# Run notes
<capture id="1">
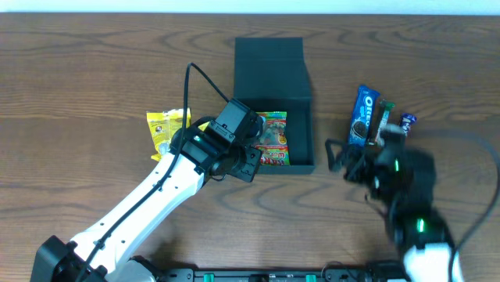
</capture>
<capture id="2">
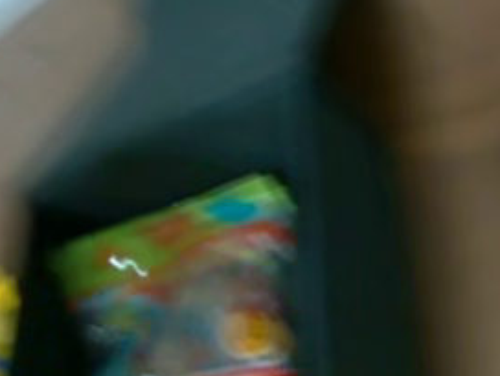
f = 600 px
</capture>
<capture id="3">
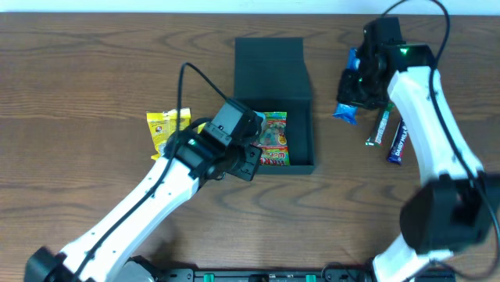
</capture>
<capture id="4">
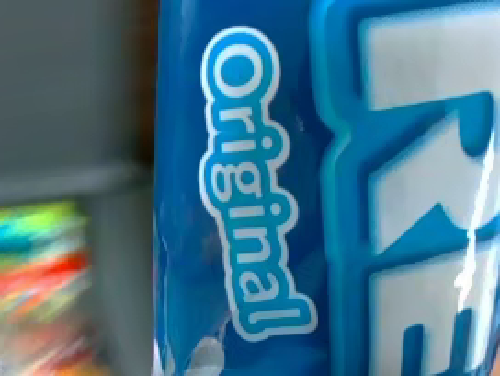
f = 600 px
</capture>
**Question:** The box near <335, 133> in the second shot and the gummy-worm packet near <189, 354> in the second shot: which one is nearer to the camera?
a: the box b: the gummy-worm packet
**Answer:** a

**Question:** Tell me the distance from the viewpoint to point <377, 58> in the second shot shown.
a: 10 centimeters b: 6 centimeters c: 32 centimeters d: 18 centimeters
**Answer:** c

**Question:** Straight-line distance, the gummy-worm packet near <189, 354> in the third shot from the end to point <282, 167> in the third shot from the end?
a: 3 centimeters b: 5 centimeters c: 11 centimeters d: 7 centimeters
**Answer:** c

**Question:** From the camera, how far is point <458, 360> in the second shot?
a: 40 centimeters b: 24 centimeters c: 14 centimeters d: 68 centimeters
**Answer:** b

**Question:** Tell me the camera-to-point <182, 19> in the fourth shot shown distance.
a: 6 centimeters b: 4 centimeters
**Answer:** a

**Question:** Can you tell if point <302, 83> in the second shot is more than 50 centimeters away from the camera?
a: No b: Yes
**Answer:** a

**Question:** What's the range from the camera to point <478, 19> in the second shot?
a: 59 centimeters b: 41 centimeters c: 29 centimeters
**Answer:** c

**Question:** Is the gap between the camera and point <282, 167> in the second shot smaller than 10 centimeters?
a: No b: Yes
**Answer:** a

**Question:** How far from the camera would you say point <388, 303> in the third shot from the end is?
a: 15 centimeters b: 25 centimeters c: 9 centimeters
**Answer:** b

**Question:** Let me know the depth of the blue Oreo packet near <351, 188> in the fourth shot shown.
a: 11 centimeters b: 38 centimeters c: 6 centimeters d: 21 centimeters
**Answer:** c

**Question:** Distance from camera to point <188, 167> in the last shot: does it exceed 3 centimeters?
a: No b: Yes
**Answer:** b

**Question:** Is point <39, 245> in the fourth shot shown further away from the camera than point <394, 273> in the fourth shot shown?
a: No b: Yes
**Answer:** b

